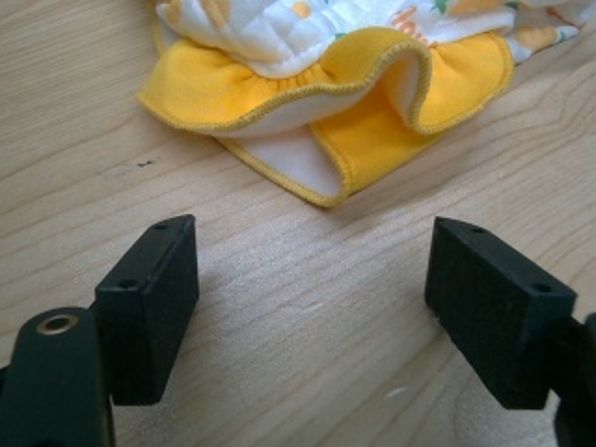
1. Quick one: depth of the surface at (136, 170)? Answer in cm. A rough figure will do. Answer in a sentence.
It's roughly 12 centimetres from the lens.
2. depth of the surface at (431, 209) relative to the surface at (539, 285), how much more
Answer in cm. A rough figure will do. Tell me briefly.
6 centimetres more distance.
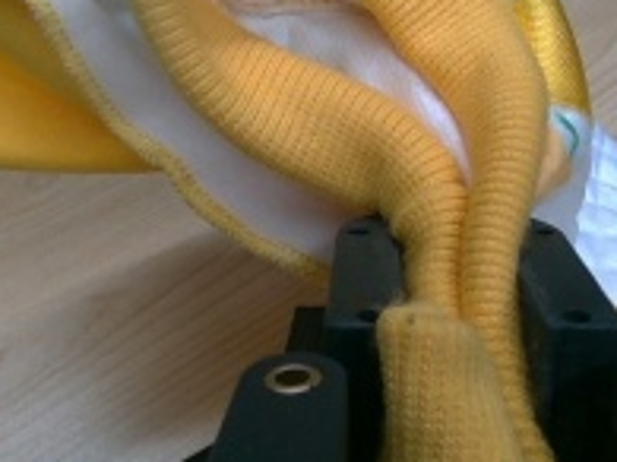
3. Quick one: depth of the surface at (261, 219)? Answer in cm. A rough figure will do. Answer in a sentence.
It's roughly 12 centimetres from the lens.
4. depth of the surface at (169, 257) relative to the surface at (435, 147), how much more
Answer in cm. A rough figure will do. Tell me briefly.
13 centimetres more distance.
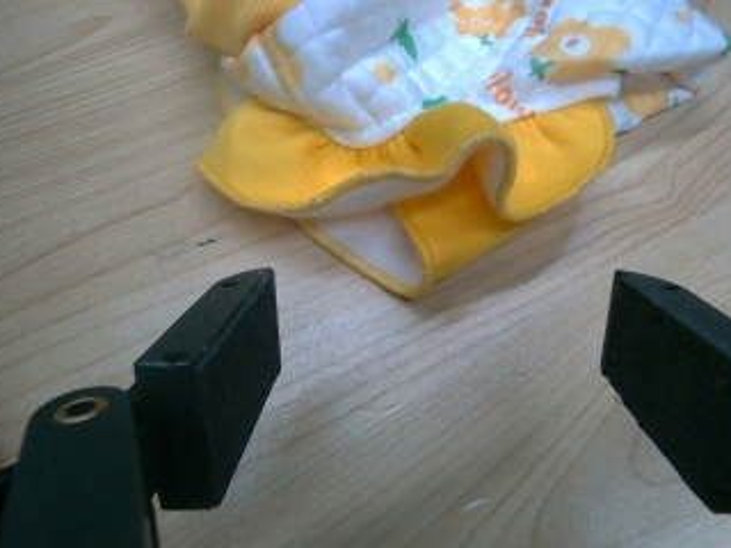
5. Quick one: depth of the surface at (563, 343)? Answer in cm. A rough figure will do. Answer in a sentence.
It's roughly 13 centimetres from the lens.
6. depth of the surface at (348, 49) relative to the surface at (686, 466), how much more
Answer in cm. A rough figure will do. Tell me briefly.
6 centimetres more distance.
